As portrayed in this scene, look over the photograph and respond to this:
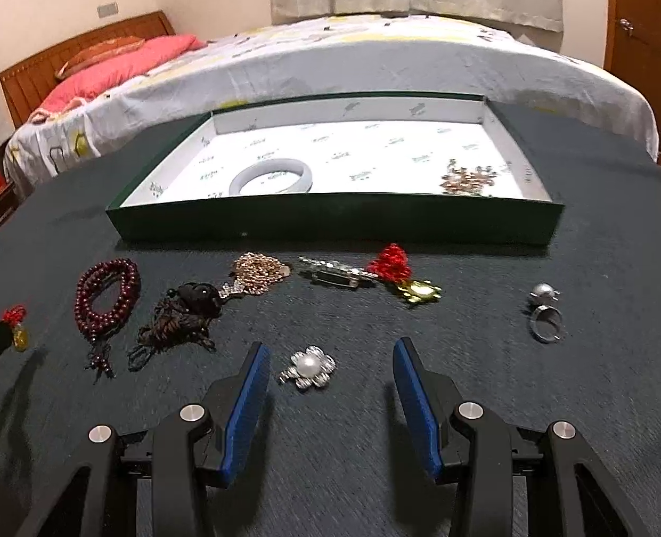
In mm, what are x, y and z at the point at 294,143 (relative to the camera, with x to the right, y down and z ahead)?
(-37, -128, 316)

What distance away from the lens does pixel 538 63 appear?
37.8 cm

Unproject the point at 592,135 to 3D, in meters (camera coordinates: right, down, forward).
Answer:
(0.358, -0.183, 0.312)

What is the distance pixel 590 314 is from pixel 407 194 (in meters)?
0.127

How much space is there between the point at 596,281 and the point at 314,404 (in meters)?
0.180

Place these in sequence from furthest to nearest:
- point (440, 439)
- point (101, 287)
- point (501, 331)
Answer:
point (101, 287) > point (501, 331) > point (440, 439)

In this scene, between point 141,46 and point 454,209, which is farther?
point 141,46

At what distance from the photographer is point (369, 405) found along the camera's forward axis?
0.129 meters

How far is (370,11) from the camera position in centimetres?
136.1

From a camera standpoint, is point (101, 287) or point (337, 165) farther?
point (337, 165)

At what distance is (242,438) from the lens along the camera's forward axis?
0.076 meters

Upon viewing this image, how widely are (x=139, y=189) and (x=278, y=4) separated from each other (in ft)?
6.246

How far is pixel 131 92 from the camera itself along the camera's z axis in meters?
0.594

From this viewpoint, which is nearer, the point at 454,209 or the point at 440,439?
the point at 440,439

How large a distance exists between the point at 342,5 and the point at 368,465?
1969 mm

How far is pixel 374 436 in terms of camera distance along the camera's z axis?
0.119 m

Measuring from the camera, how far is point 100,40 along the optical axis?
3.752ft

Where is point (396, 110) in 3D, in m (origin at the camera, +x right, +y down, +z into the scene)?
(0.072, -0.173, 0.324)

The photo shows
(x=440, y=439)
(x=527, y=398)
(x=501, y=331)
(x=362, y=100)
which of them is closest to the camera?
(x=440, y=439)

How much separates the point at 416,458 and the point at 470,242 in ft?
0.423

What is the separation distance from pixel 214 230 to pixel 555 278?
0.723 ft

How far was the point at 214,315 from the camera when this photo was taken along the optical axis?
172 millimetres

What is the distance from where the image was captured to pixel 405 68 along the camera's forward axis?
0.454 meters
